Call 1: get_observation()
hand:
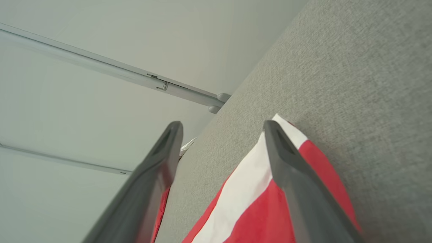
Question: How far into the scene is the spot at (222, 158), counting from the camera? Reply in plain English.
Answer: The camera is separated from the spot at (222, 158) by 0.282 m.

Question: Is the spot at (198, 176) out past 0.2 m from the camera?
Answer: Yes.

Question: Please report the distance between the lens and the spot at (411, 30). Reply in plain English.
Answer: The scene depth at the spot at (411, 30) is 0.110 m.

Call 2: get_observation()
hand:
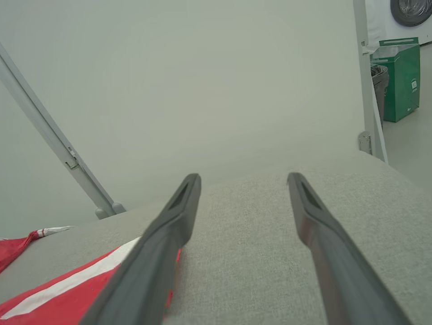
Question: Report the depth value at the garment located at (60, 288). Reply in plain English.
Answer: The garment located at (60, 288) is at a depth of 0.303 m.

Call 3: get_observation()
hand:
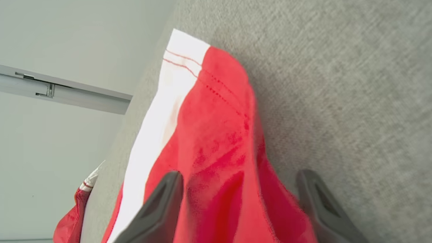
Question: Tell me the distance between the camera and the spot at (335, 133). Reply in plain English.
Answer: The scene depth at the spot at (335, 133) is 0.095 m.

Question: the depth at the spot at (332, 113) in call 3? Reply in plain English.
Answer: The spot at (332, 113) in call 3 appears at a camera distance of 0.098 m.

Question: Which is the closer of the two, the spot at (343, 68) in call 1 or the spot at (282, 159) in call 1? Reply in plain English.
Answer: Between the spot at (343, 68) in call 1 and the spot at (282, 159) in call 1, the one more in the foreground is the spot at (282, 159) in call 1.

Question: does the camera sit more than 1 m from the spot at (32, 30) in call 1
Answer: No.

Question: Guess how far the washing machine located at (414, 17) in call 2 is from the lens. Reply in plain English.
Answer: Seen from the camera, the washing machine located at (414, 17) in call 2 lies at a depth of 2.000 m.

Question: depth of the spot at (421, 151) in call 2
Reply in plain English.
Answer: Seen from the camera, the spot at (421, 151) in call 2 lies at a depth of 0.880 m.

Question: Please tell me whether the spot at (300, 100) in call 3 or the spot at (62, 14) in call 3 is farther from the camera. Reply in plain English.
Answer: Between the spot at (62, 14) in call 3 and the spot at (300, 100) in call 3, the one that lies farther from the camera is the spot at (62, 14) in call 3.

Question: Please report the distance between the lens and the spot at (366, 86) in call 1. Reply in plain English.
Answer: The spot at (366, 86) in call 1 appears at a camera distance of 0.125 m.

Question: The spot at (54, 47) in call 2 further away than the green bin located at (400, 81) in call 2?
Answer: No.

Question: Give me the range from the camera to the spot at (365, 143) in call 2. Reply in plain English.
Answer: The distance from the camera to the spot at (365, 143) in call 2 is 0.657 m.

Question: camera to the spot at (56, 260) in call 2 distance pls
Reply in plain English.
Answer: The depth of the spot at (56, 260) in call 2 is 0.415 m.

